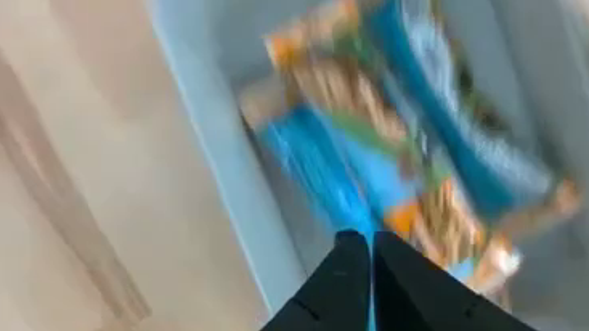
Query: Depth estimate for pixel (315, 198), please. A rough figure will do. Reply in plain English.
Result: From the viewpoint of this photo, pixel (315, 198) is 22 cm away.
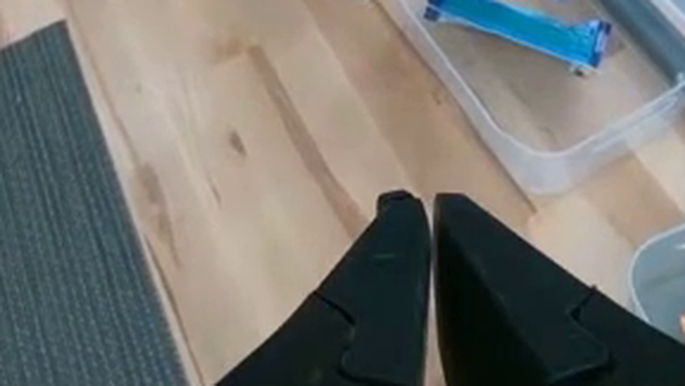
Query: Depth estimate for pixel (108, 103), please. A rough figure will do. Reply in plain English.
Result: From the viewpoint of this photo, pixel (108, 103) is 58 cm away.
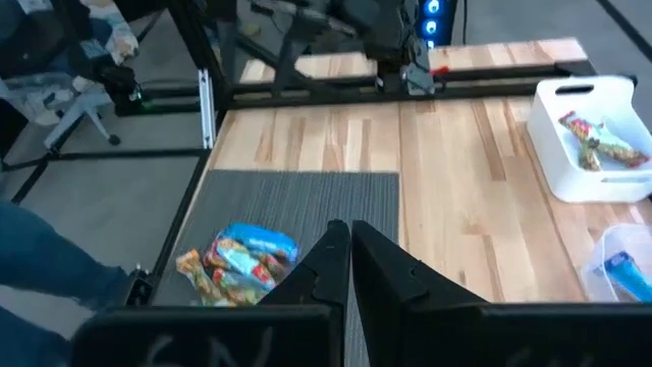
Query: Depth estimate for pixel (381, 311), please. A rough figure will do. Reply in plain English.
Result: From the viewpoint of this photo, pixel (381, 311) is 7 cm away.
